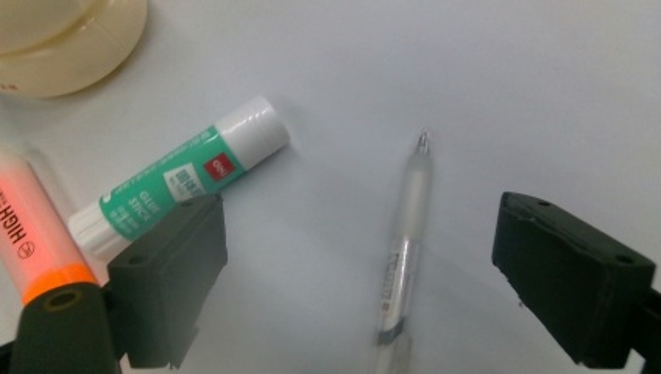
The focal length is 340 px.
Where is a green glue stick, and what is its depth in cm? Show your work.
Pixel: (228, 148)
Opposite edges: (78, 245), (276, 118)
Apparent size = sqrt((276 - 78)^2 + (245 - 118)^2) = 235 px
Real size ≈ 9.4 cm
Depth = focal length * real size / apparent size = 340 * 9.4 / 235 = 13.6 cm
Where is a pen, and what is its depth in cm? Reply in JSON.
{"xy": [393, 340], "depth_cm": 13.3}
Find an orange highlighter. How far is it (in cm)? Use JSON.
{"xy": [42, 259], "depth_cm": 14.2}
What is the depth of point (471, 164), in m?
0.156
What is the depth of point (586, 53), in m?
0.172
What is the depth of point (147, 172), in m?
0.141
